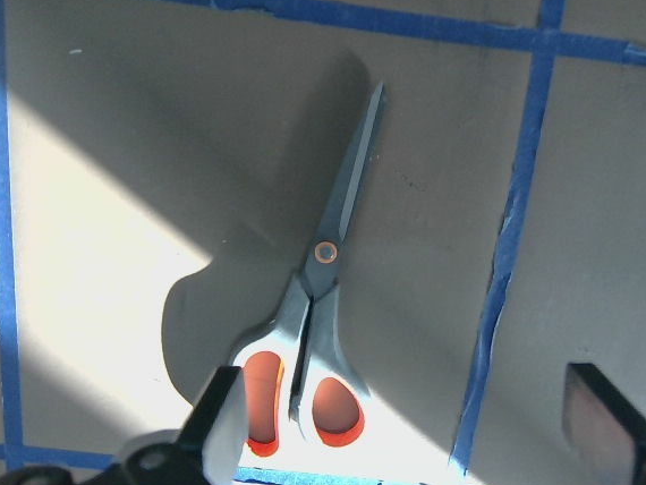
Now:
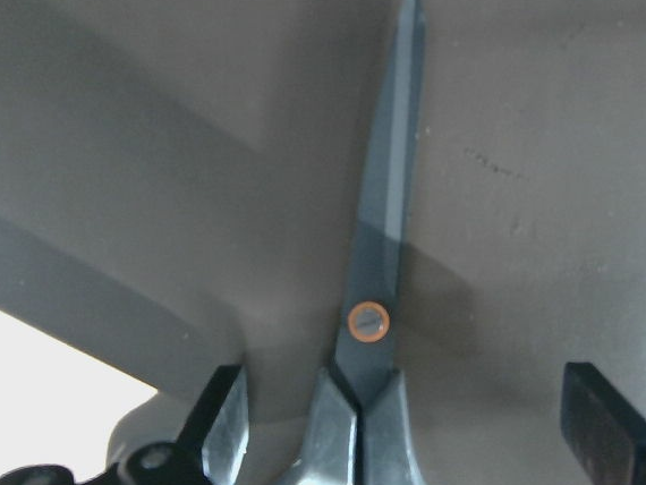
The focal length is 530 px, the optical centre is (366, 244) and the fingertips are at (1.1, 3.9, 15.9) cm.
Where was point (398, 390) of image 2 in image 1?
[335, 292]
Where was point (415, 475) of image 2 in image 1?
[335, 340]
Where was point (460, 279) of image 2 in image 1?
[381, 240]
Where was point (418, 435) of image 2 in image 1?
[342, 322]
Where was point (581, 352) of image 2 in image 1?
[441, 293]
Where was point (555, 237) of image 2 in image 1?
[437, 227]
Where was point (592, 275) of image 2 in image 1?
[453, 252]
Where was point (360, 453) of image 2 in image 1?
[308, 322]
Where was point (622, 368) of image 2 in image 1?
[462, 306]
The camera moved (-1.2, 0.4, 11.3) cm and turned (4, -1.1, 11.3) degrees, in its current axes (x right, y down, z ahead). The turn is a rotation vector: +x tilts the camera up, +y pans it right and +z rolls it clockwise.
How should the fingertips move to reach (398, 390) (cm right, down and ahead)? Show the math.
Match in image 1: (335, 292)
Lens distortion: small
With the camera's turn undone = (335, 292) rotated by (-4, 1.1, -11.3) degrees = (359, 334)
Parallax in y = 334 − 390 = -56 px
Pixels from centre = 334 − 244 = 90 px
Depth = (focal length × move down − pixels from centre × move ahead) / parallax = (530 × 0.4 − 90 × 11.3) / (-56) = (212 − 1017) / (-56) = -805 / (-56) = 14.4 cm
Right of the camera = (x − centre x) × depth / focal length = (398 − 366) × 14.4 / 530 = 0.9 cm
Down from the camera = (y − centre y) × depth / focal length = (390 − 244) × 14.4 / 530 = 4.0 cm
Offset = (right, down, depth) − fingertips = (0.9, 4.0, 14.4) − (1.1, 3.9, 15.9) = (-0.2, 0.1, -1.5) cm
Between the fingers? yes
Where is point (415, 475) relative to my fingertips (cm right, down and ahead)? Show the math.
Match in image 1: (335, 340)
Lens distortion: small
With the camera's turn undone = (335, 340) rotated by (-4, 1.1, -11.3) degrees = (368, 382)
Parallax in y = 382 − 475 = -93 px
Pixels from centre = 382 − 244 = 138 px
Depth = (focal length × move down − pixels from centre × move ahead) / parallax = (530 × 0.4 − 138 × 11.3) / (-93) = (212 − 1559.4) / (-93) = -1347.4 / (-93) = 14.5 cm
Right of the camera = (x − centre x) × depth / focal length = (415 − 366) × 14.5 / 530 = 1.3 cm
Down from the camera = (y − centre y) × depth / focal length = (475 − 244) × 14.5 / 530 = 6.3 cm
Offset = (right, down, depth) − fingertips = (1.3, 6.3, 14.5) − (1.1, 3.9, 15.9) = (0.2, 2.4, -1.4) cm
Between the fingers? no
